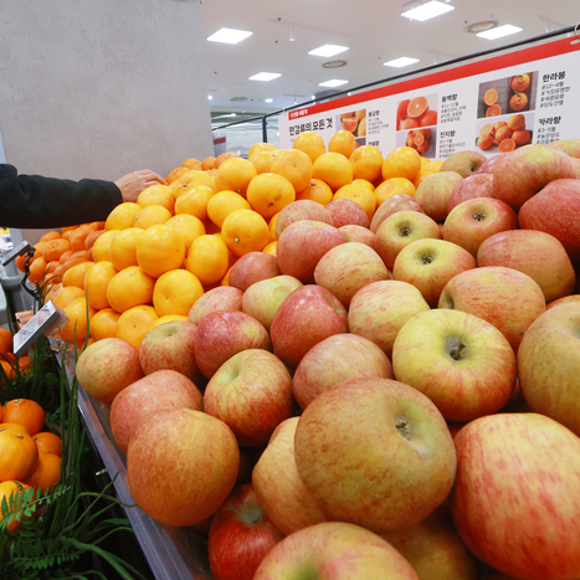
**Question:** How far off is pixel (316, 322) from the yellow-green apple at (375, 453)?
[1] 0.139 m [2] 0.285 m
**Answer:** 1

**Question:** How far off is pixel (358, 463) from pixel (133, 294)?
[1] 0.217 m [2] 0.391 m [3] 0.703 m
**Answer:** 2

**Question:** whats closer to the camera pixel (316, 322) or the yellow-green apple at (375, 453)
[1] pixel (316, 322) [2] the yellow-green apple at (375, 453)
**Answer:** 2

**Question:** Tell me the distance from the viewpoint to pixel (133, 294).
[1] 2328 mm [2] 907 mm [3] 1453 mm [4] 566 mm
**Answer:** 4

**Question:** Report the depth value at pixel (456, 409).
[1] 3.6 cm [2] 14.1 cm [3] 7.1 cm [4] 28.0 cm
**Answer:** 4

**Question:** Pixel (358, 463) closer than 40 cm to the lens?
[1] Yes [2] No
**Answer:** 1

